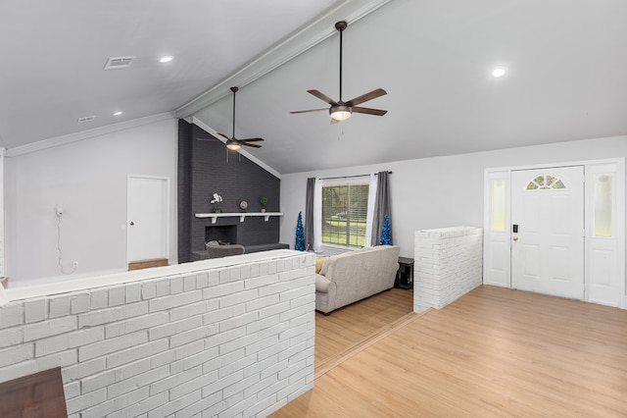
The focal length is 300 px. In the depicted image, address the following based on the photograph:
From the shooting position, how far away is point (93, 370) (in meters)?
1.28

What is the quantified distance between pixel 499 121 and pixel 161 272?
479 centimetres

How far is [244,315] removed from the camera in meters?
1.79

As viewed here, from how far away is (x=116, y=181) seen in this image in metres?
6.19

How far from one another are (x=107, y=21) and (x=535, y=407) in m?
4.08

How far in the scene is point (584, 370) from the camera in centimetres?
257

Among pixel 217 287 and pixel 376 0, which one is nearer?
pixel 217 287

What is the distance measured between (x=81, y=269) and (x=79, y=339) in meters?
5.88

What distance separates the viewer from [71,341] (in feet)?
3.98

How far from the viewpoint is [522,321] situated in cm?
364

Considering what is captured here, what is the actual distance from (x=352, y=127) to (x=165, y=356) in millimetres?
4913

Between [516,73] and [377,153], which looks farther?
[377,153]

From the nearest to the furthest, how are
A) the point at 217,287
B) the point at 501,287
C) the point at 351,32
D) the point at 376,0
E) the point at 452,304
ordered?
the point at 217,287
the point at 376,0
the point at 351,32
the point at 452,304
the point at 501,287

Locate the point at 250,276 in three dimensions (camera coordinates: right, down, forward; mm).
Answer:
(-386, 409, 1819)

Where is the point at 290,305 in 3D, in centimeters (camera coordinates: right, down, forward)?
(-16, 67, 206)

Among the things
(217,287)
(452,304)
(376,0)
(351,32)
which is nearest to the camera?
(217,287)

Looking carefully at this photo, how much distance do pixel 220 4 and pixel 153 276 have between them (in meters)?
2.18

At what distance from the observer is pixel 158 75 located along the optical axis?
377 cm

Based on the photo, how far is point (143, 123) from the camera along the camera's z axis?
21.2 ft

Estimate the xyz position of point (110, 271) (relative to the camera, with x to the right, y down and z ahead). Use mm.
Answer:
(-4176, 1278, 6125)

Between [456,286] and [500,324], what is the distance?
0.93m

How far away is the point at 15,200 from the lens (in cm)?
516

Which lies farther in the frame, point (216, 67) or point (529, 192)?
point (529, 192)
